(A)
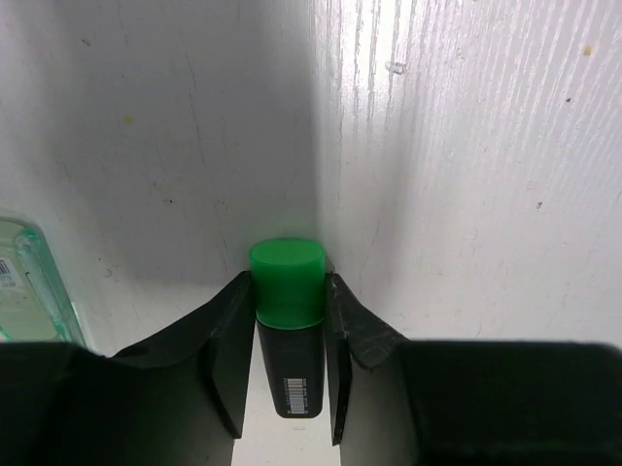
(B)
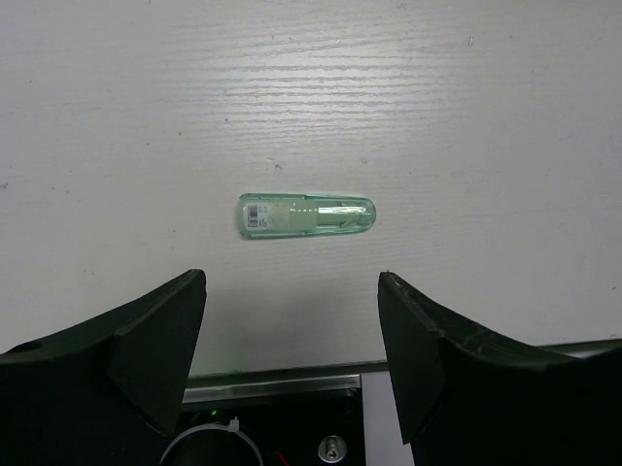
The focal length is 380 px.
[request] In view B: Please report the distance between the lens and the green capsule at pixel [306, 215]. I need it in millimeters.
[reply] ~230 mm
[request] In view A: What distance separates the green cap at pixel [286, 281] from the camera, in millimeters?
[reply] ~129 mm
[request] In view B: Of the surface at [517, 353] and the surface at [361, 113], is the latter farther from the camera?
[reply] yes
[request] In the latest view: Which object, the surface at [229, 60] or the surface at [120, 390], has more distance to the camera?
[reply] the surface at [229, 60]
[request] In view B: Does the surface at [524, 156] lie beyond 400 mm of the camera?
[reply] no
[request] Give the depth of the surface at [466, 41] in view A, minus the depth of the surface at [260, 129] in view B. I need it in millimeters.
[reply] -130 mm
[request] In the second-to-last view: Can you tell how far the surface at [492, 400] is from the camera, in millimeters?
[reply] ~30 mm
